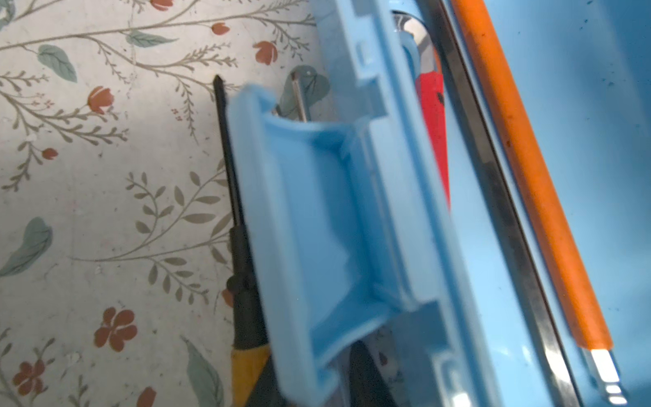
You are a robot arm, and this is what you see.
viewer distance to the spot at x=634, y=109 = 13 cm
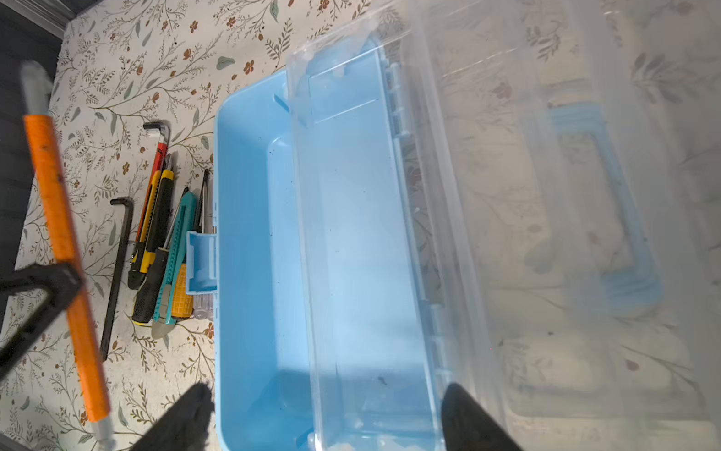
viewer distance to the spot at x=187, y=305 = 31 cm
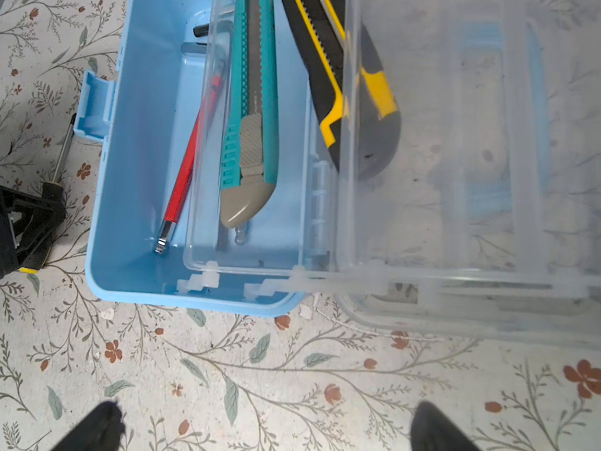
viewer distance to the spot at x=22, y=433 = 29 cm
